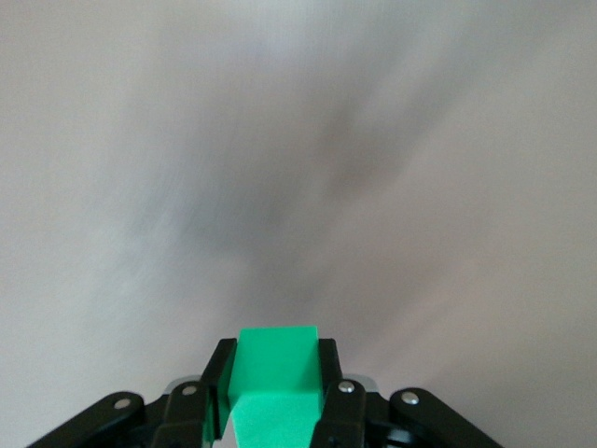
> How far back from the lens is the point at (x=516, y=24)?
195 mm.
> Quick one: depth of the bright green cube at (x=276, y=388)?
130 mm.
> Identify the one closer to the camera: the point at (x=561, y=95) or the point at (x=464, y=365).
The point at (x=561, y=95).
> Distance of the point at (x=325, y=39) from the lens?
196 mm.
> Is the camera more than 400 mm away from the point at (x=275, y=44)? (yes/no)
No.
